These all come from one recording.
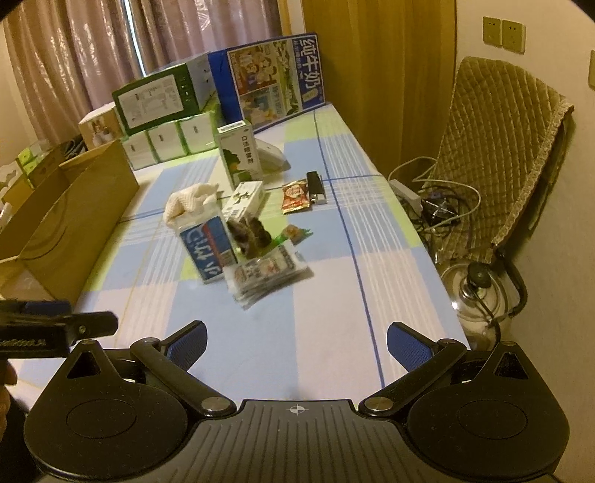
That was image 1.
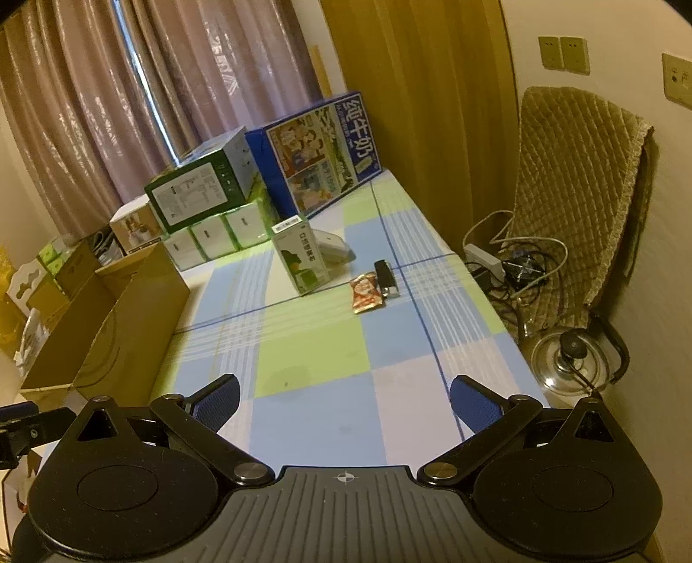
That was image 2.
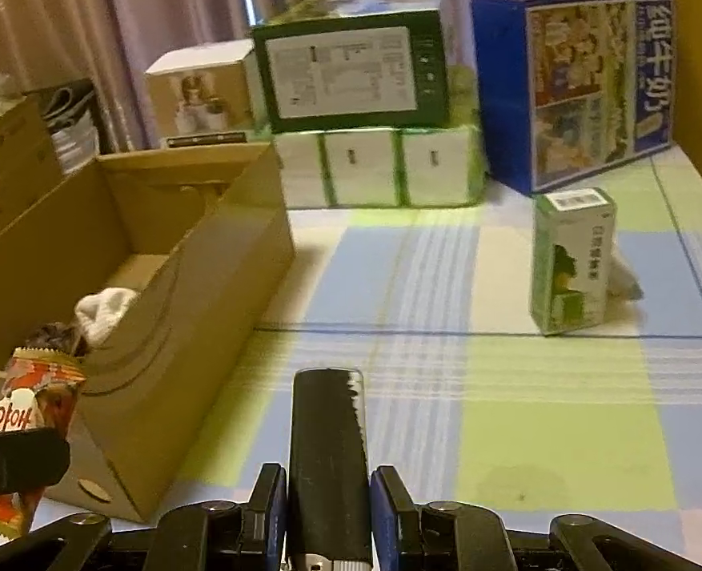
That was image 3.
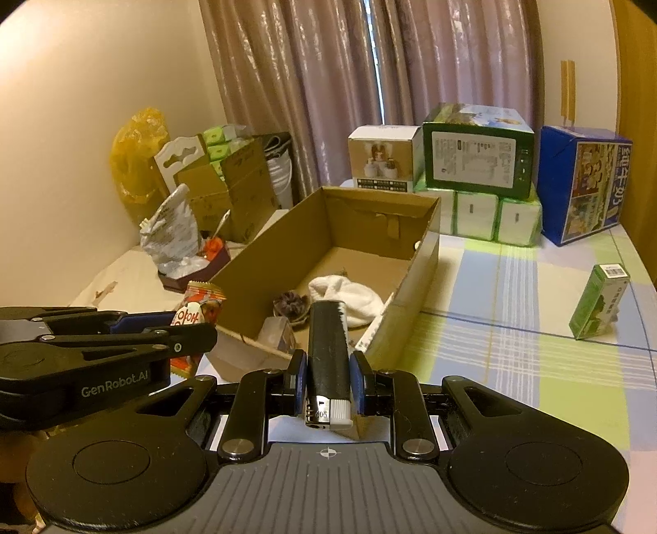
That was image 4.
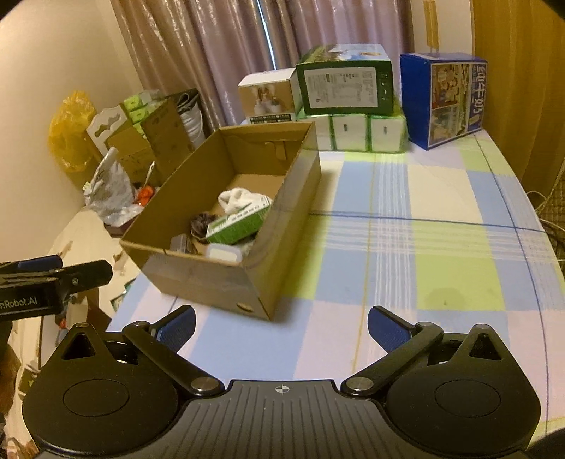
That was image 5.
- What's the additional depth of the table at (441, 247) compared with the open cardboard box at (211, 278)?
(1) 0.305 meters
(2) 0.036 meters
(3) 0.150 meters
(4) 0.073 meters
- 4
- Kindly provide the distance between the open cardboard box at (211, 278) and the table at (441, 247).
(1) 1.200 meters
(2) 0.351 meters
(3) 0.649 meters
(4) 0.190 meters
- 2
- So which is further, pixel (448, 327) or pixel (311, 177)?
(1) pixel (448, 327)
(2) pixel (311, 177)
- 2
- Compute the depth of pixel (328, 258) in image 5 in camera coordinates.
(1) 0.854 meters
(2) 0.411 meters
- 2
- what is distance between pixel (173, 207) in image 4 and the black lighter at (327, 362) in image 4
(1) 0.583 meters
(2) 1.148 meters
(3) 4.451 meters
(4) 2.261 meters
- 2
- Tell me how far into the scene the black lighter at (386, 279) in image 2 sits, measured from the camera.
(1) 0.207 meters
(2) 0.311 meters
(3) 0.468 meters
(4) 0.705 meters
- 3
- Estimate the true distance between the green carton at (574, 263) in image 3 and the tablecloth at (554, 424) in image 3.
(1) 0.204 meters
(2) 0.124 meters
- 2
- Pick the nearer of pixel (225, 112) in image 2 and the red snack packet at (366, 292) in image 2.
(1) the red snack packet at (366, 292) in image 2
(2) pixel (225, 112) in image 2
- 1
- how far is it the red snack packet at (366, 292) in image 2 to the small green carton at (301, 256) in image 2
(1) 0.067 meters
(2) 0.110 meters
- 2
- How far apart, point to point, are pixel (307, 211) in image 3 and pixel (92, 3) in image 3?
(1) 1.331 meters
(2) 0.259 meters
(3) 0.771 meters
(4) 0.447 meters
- 1
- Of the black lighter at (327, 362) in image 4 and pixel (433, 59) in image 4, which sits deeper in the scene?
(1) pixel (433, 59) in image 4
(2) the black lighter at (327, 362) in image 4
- 1
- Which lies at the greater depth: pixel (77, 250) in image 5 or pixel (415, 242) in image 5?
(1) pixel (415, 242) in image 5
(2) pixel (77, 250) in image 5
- 2
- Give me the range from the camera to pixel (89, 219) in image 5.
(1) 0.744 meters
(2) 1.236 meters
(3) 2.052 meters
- 2
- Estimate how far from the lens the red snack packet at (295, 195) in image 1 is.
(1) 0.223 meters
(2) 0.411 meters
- 2
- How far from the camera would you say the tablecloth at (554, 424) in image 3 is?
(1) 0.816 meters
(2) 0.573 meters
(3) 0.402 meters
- 3
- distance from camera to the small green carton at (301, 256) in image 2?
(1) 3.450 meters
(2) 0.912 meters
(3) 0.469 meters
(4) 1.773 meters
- 3
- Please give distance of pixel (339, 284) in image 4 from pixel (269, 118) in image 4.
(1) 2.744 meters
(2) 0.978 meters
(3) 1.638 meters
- 3
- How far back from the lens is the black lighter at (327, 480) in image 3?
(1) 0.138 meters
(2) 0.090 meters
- 1
